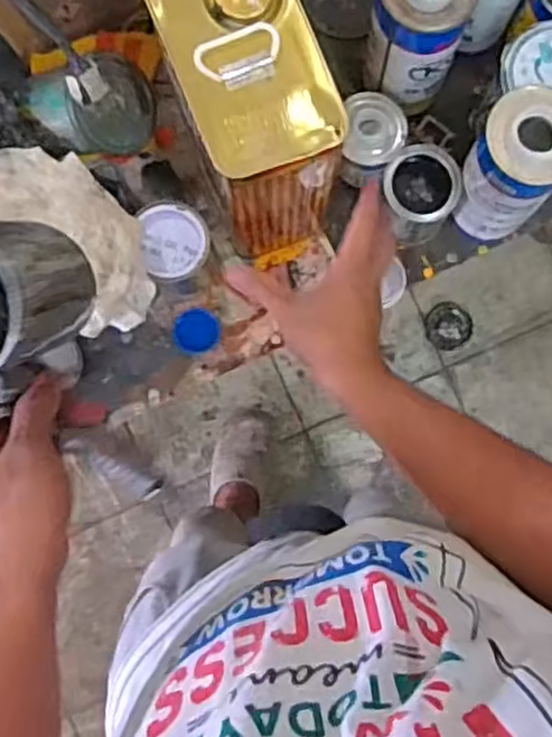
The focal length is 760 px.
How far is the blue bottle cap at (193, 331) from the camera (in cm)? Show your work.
Opposite edges: (172, 331), (221, 331)
True span ≈ 5.0 cm
Span in pixels = 221 - 172 = 49 px
Depth = focal length * true span / span in pixels = 760 * 5.0 / 49 = 77.6 cm
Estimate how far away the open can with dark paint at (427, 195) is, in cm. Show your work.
Opposite edges: (422, 143), (422, 243)
True span ≈ 9.9 cm
Span in pixels = 243 - 143 = 100 px
Depth = focal length * true span / span in pixels = 760 * 9.9 / 100 = 75.2 cm
